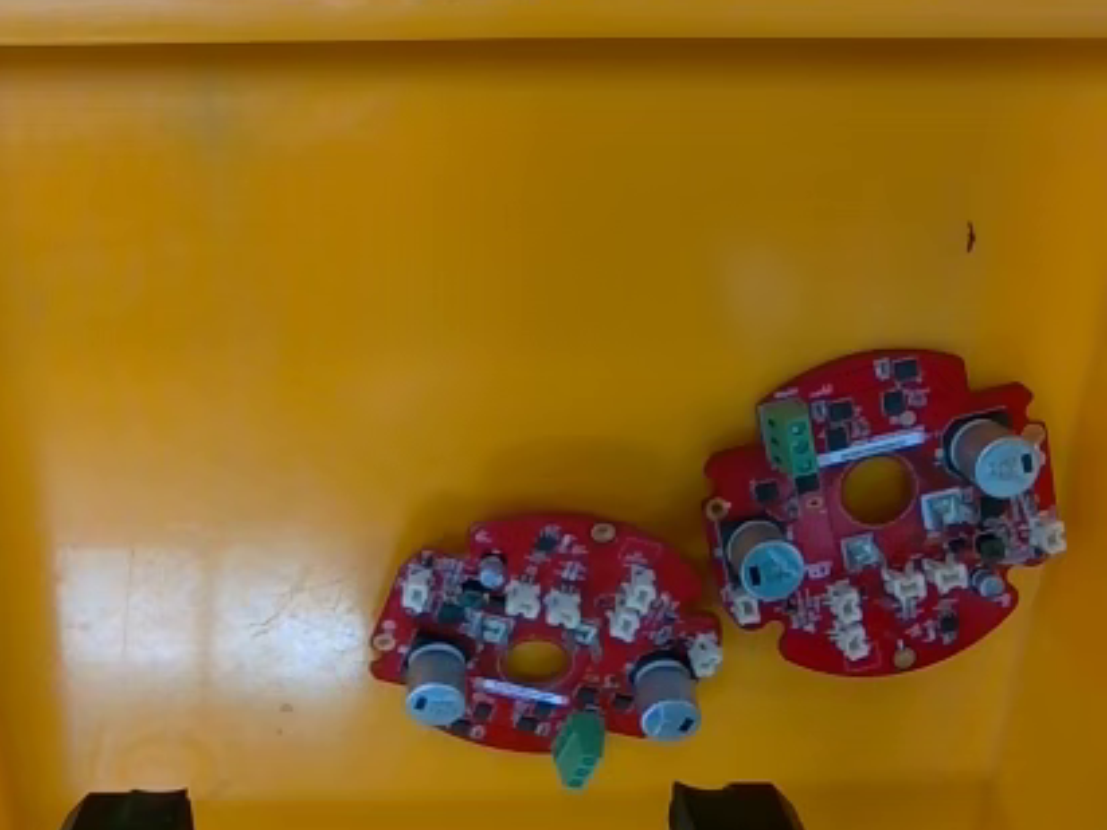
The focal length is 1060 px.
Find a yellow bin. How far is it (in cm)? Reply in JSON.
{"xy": [208, 149], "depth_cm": 24.5}
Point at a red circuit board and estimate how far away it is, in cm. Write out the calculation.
Position in the image: (941, 568)
Opposite edges: (710, 546), (1050, 480)
Size in the image = sqrt((1050 - 710)^2 + (546 - 480)^2) = 346 px
True size ≈ 9.1 cm
Distance = focal length * true size / size in the image = 1060 * 9.1 / 346 = 27.9 cm
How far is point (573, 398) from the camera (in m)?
0.272
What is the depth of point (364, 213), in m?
0.252
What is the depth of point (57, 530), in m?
0.282
